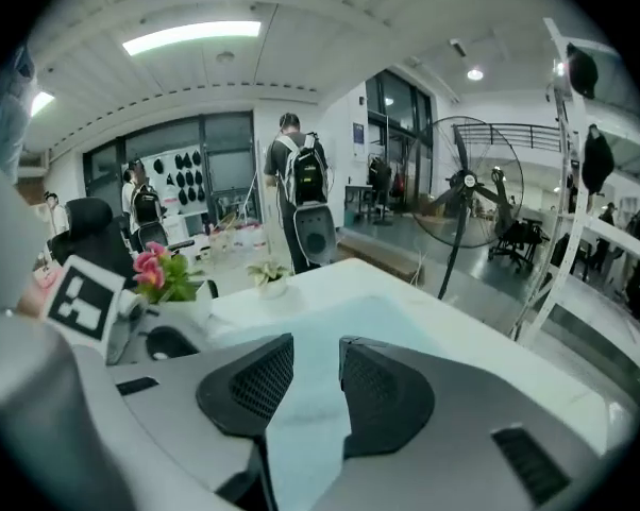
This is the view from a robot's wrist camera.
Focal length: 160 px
- depth reading for the spot at (229, 295): 0.3 m.
- the spot at (282, 255) camera depth: 2.5 m.
- the spot at (374, 185) or the spot at (237, 126) farther away: The spot at (374, 185).
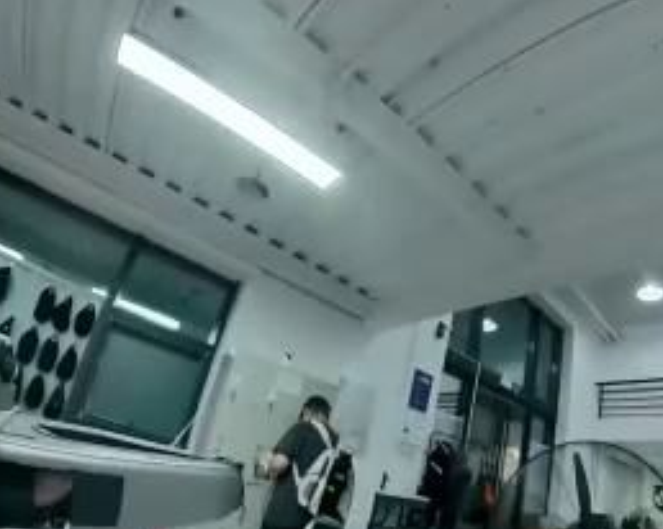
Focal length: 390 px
- depth reading for the spot at (348, 191): 2.7 m.
- the spot at (376, 39) camera depth: 1.7 m.
- the spot at (497, 442) or the spot at (494, 237) farther away: The spot at (497, 442).
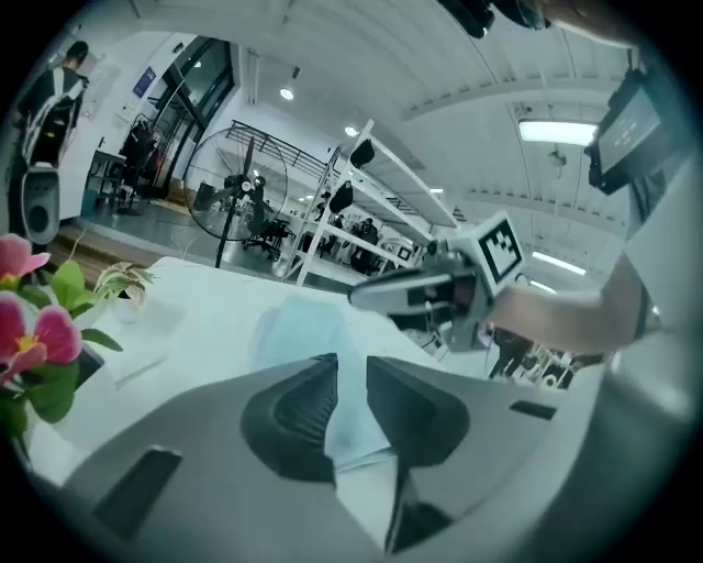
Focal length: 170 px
- depth reading for the spot at (380, 150): 1.2 m.
- the spot at (311, 154) camera depth: 5.6 m.
- the spot at (400, 366) or the spot at (333, 228) farther away: The spot at (333, 228).
